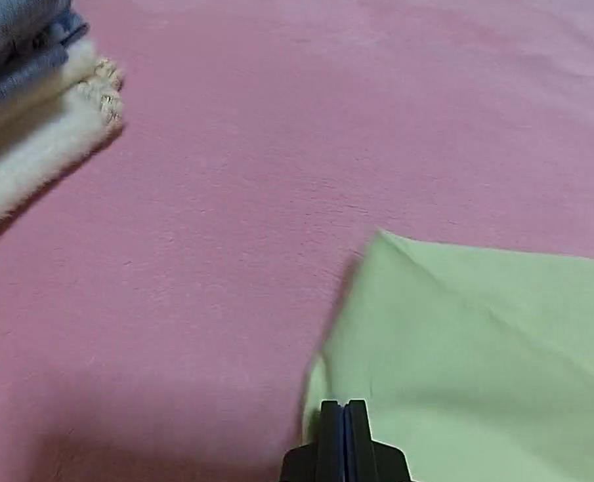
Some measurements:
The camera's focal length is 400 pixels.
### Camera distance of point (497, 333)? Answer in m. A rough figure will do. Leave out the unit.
0.12

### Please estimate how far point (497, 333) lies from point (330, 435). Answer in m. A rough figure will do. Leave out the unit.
0.06

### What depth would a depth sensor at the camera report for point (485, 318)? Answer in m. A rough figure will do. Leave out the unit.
0.12

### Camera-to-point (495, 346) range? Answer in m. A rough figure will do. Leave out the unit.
0.11

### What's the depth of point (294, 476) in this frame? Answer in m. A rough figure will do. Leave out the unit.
0.08

